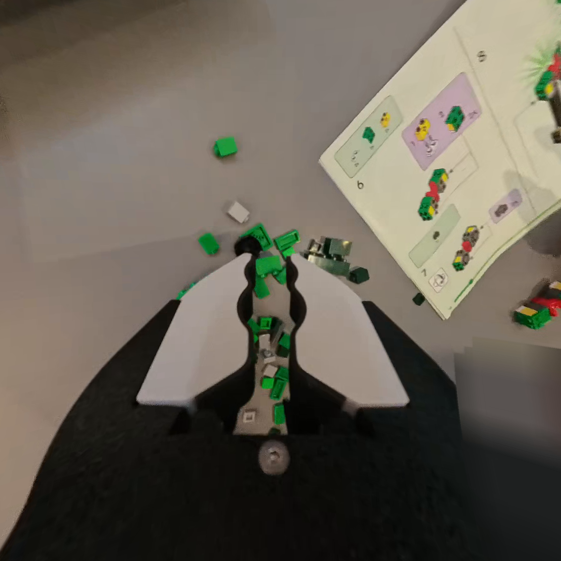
how far is the spot at 270,141 from the grey worktop located at 94,165 in real life
Answer: 94 mm.
Say the depth of the manual located at 459,152.
Answer: 193 mm.
Tell me if the grey worktop located at 94,165 is nearer to the camera than 200 mm. Yes or no?
Answer: Yes.
Where along the depth axis is the spot at 256,37, counting from the camera?
Answer: 136 mm.
How far is the spot at 270,141 from where the picture was taken?
Answer: 151 mm.
Compute the depth of the spot at 324,292 in camera coordinates.
Answer: 101 mm.
How far off is the spot at 253,7 from whoever took this picture?
Answer: 132 mm.
